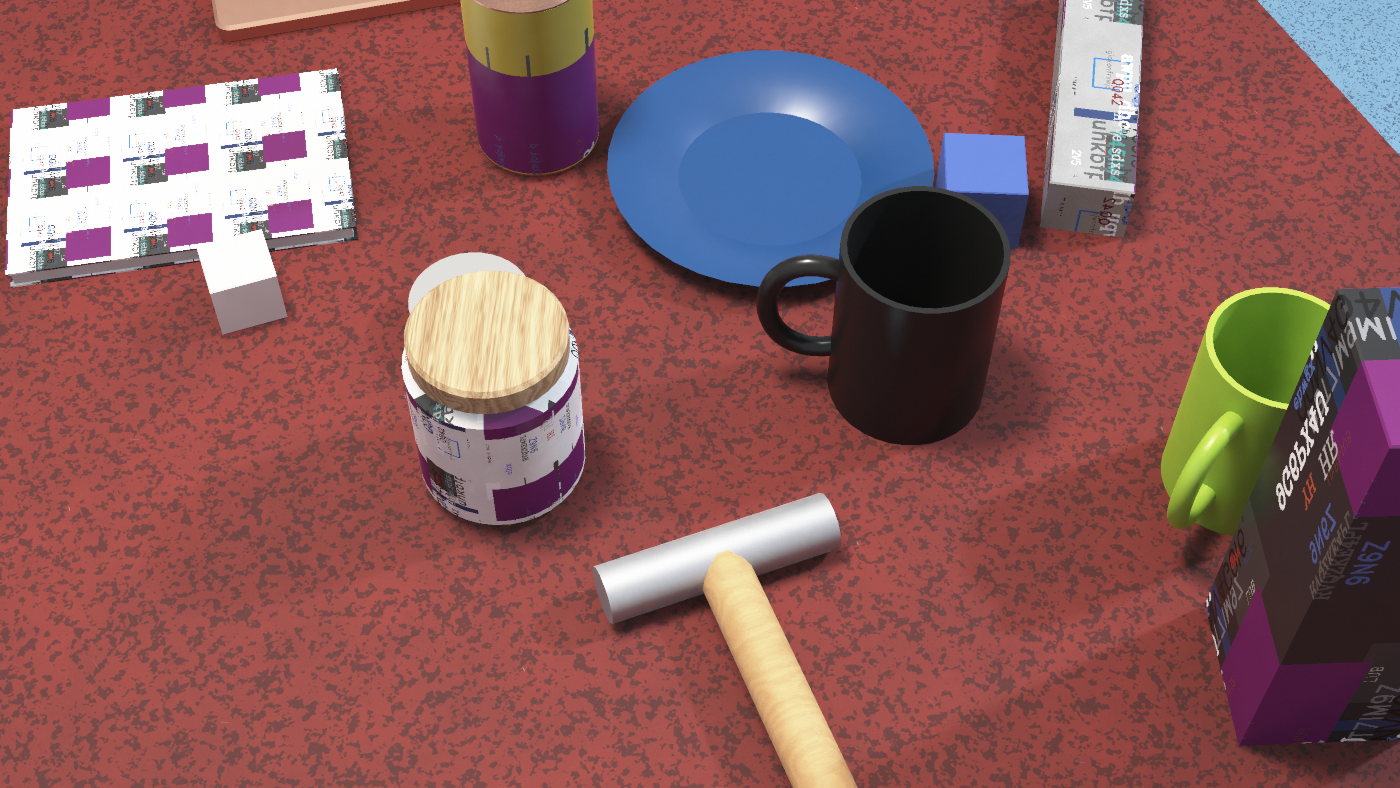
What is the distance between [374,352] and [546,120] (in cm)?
15.1

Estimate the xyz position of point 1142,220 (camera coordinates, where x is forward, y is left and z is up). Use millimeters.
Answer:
(999, -233, 91)

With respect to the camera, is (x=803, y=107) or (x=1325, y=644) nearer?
(x=1325, y=644)

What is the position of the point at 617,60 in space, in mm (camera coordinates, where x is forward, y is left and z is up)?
(1071, 47, 188)

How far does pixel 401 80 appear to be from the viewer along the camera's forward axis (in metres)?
1.060

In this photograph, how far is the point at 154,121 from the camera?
1.025 m

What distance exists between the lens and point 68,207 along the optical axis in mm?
987

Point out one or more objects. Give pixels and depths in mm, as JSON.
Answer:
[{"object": "block", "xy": [242, 281], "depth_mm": 927}, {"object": "mug", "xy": [890, 343], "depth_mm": 853}]

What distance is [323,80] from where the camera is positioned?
104.5cm

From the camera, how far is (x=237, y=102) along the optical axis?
1034 mm

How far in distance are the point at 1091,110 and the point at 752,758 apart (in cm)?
40.4

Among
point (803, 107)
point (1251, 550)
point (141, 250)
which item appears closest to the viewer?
point (1251, 550)

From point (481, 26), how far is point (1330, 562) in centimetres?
48.2

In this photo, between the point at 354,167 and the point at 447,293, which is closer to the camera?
the point at 447,293

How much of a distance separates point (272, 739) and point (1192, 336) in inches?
19.12

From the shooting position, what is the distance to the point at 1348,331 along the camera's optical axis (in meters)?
0.673

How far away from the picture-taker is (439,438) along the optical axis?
831mm

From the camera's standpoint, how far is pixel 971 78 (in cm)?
106.3
